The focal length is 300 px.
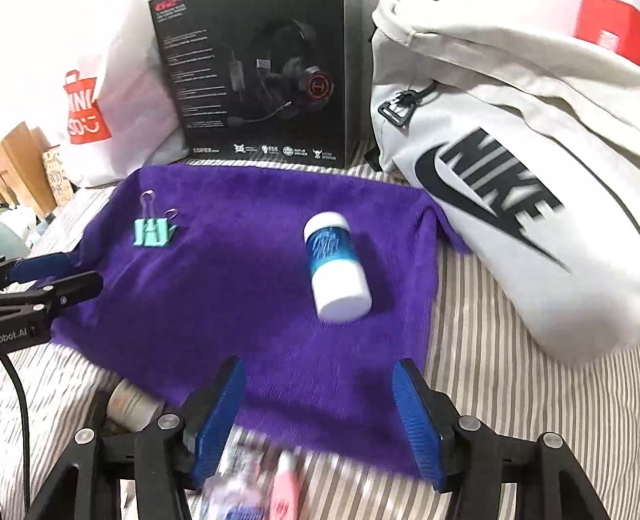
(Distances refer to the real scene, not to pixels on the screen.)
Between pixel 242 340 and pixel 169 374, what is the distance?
0.06 metres

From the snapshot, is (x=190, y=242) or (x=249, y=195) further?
(x=249, y=195)

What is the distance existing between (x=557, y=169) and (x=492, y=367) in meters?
0.14

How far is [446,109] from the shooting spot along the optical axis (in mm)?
202

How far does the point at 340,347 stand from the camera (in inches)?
7.67

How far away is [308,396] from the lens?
174 mm

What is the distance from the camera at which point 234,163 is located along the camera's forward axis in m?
0.35

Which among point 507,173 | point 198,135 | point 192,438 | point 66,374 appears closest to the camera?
point 192,438

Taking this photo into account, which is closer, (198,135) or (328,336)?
(328,336)

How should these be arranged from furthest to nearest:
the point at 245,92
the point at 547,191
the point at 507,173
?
1. the point at 245,92
2. the point at 507,173
3. the point at 547,191

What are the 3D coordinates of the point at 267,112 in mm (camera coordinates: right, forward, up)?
(-56, 294, 160)

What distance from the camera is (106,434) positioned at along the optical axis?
150mm

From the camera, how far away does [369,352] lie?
191mm

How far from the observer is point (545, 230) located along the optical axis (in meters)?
0.15

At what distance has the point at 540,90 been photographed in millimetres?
148

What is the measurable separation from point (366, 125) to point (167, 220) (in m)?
0.24

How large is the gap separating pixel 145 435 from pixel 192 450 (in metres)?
0.01

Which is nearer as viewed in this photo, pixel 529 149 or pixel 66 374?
pixel 529 149

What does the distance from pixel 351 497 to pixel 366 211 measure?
0.718 ft

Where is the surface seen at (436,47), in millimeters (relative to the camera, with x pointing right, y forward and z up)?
(82, 165, 154)

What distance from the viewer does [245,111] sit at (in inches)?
11.71

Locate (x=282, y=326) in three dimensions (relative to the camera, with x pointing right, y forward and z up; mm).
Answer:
(-26, 206, -46)

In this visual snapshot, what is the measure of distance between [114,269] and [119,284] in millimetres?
26
